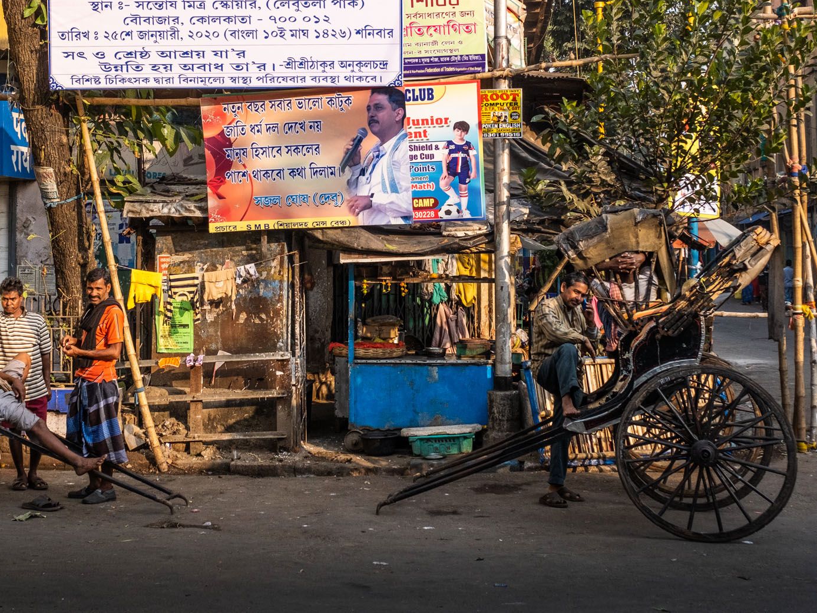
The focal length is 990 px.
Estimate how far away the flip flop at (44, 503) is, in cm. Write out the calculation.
Edges: (20, 506), (61, 505)
True size ≈ 30.4 cm
Size in the image = √((61 − 20)² + (506 − 505)²) = 41 px
Depth = focal length × true size ÷ size in the image = 990 × 30.4 ÷ 41 = 734.0 cm
